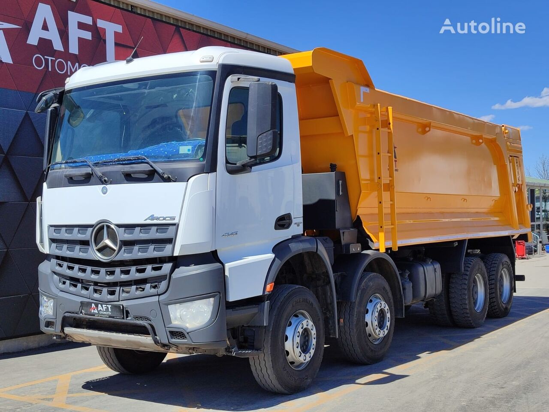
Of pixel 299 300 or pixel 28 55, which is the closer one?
pixel 299 300

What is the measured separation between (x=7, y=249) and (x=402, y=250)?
5.79 metres

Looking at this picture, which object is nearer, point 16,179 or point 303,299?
point 303,299

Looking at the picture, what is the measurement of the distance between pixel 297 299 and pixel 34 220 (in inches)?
205

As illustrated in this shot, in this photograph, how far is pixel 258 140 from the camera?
5406 millimetres

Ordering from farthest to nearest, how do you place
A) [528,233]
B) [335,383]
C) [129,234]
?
[528,233]
[335,383]
[129,234]

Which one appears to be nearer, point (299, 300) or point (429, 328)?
point (299, 300)

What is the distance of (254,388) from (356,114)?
3.44 meters

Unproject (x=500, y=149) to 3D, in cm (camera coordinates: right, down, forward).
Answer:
(426, -107, 1150)

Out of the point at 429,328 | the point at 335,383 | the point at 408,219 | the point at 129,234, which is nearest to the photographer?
the point at 129,234

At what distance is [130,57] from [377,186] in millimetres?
3418

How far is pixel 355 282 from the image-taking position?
703cm

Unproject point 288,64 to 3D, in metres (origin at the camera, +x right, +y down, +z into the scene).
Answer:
(0.15, -1.49, 6.42)

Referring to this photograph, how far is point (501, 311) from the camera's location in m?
11.2

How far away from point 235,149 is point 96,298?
71.5 inches

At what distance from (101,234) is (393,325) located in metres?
4.03

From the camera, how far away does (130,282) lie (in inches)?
209

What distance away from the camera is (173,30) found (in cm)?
1142

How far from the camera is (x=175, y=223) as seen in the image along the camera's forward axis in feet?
16.9

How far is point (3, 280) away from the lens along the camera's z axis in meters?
8.93

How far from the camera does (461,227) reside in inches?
396

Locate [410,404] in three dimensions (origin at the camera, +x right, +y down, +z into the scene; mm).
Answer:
(1255, 1824, 5629)

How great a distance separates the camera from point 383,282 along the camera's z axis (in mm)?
7609
